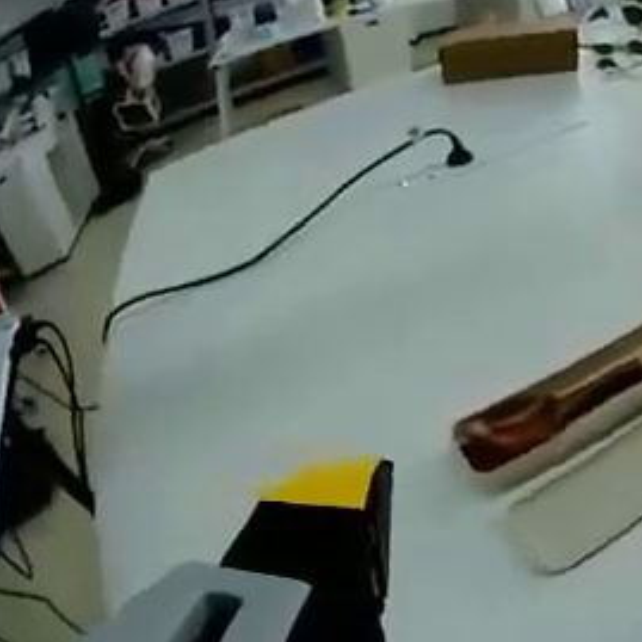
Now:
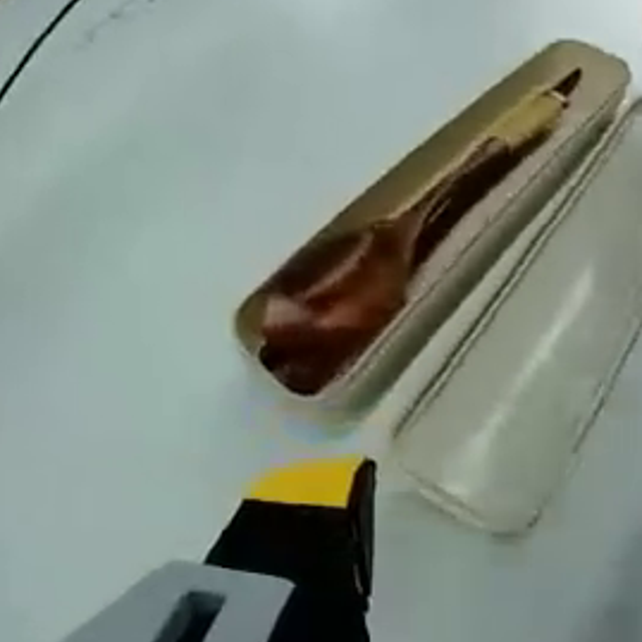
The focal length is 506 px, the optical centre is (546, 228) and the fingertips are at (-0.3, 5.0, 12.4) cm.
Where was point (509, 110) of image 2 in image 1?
out of view
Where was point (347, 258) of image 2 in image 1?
[524, 411]
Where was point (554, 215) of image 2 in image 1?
out of view
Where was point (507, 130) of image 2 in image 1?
out of view
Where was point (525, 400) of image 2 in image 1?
[602, 502]
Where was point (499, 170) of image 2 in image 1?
[635, 378]
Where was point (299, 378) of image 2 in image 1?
[478, 464]
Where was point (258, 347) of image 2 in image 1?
[461, 443]
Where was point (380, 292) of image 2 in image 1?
[534, 433]
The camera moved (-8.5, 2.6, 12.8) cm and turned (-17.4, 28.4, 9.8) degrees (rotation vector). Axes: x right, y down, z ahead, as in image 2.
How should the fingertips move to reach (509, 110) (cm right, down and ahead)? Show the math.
In image 1: out of view, so can't triangulate
Estimated depth ≈ 24.2 cm
Right of the camera = (x − centre x) × depth ÷ focal length = (509 − 546) × 24.2 ÷ 506 = -1.8 cm
Down from the camera = (y − centre y) × depth ÷ focal length = (110 − 228) × 24.2 ÷ 506 = -5.6 cm
From the fingertips = (right, down, depth) − fingertips = (-1.8, -5.6, 24.2) − (-0.3, 5.0, 12.4) = (-1.5, -10.6, 11.8) cm
Between the fingers? no
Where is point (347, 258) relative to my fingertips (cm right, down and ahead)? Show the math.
In image 1: (524, 411)
Lens distortion: too large to triangulate
Estimated depth ≈ 16.7 cm
Right of the camera ≈ -6.9 cm
Down from the camera ≈ 1.1 cm
From the fingertips = (right, down, depth) − fingertips = (-6.9, 1.1, 16.7) − (-0.3, 5.0, 12.4) = (-6.6, -3.9, 4.3) cm
Between the fingers? no
